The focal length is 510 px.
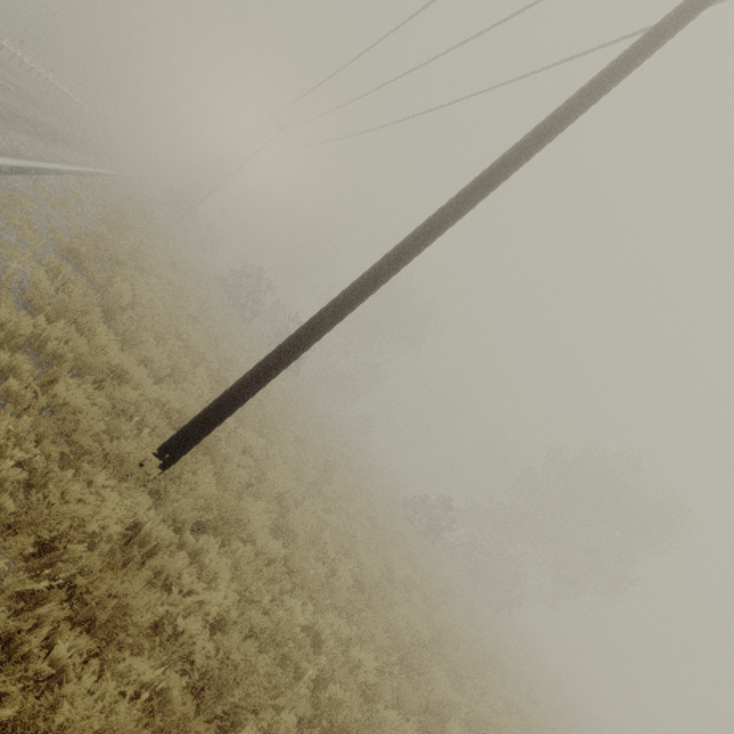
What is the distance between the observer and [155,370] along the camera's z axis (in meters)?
9.31

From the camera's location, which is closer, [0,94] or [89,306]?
[89,306]

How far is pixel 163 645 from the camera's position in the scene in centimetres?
439

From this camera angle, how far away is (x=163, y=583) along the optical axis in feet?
16.1

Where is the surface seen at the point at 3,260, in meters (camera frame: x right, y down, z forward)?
(-5.68, -1.66, 7.53)

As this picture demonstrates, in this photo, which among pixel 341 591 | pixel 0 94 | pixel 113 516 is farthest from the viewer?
pixel 0 94

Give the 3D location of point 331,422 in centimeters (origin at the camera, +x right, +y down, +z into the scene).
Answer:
(-227, 348, 3071)

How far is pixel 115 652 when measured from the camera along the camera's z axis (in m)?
3.61

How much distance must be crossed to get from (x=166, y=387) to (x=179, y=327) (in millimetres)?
4922

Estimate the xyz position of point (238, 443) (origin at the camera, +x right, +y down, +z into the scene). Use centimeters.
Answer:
(-266, 158, 1005)

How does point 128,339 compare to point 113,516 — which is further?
point 128,339

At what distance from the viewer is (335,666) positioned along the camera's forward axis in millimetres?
6582

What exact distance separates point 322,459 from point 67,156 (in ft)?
51.2

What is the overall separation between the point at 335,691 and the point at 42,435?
4526 millimetres

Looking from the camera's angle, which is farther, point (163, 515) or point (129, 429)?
point (129, 429)

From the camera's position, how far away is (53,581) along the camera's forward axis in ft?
11.4

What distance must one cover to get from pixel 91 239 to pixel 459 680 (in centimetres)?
1261

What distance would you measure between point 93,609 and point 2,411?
1.90 meters

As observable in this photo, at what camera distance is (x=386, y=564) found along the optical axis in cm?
1452

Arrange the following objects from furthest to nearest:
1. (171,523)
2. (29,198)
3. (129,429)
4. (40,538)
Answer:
(29,198) → (129,429) → (171,523) → (40,538)
